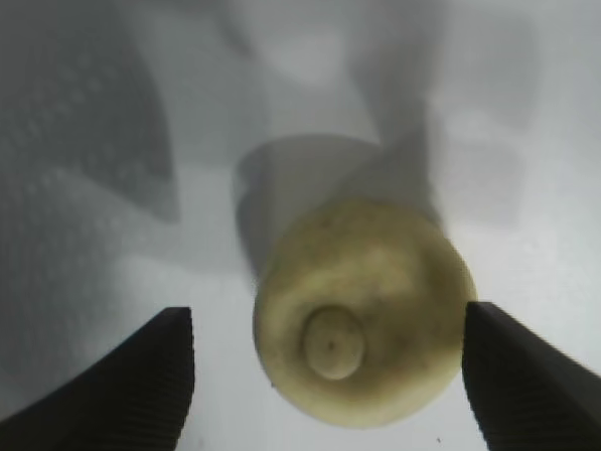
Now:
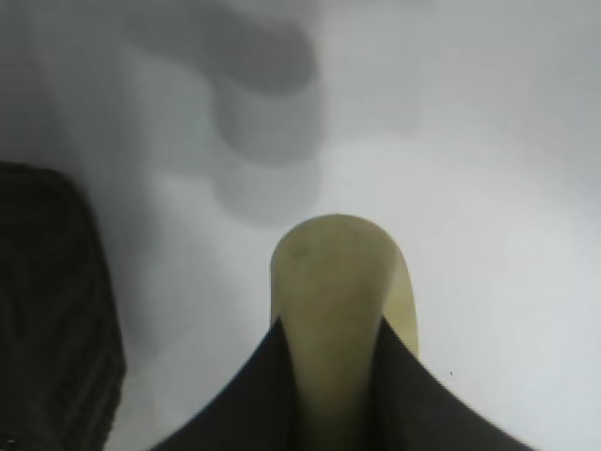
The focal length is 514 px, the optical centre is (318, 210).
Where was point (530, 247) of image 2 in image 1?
[538, 257]
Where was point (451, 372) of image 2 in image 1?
[427, 430]
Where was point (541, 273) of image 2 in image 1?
[554, 294]
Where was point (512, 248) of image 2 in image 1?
[513, 259]
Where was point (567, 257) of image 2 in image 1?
[593, 271]
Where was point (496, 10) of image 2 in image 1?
out of view
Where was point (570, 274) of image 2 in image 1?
[597, 295]
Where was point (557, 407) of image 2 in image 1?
out of view
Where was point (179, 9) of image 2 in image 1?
out of view
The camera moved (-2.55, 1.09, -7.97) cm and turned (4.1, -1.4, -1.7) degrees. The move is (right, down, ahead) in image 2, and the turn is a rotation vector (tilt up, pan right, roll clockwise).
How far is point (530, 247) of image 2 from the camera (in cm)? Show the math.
Same point in image 1: (538, 257)
Lens distortion: small
With the camera's turn undone = (538, 257) rotated by (-4.1, 1.4, 1.7) degrees = (553, 302)
Parallax in y = 302 - 247 = 55 px
Pixels from centre = 302 - 210 = 92 px
Depth = (focal length · move down - pixels from centre · move ahead) / parallax = (514 · 1.09 - 92 · (-7.97)) / 55 = (560.26 - (-733.24)) / 55 = 1293.5 / 55 = 23.5 cm
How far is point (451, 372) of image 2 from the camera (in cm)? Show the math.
Same point in image 1: (427, 430)
Lens distortion: small
With the camera's turn undone = (427, 430) rotated by (-4.1, 1.4, 1.7) degrees = (437, 480)
Parallax in y = 480 - 372 = 108 px
Pixels from centre = 480 - 210 = 270 px
Depth = (focal length · move down - pixels from centre · move ahead) / parallax = (514 · 1.09 - 270 · (-7.97)) / 108 = (560.26 - (-2151.9)) / 108 = 2712.16 / 108 = 25.1 cm
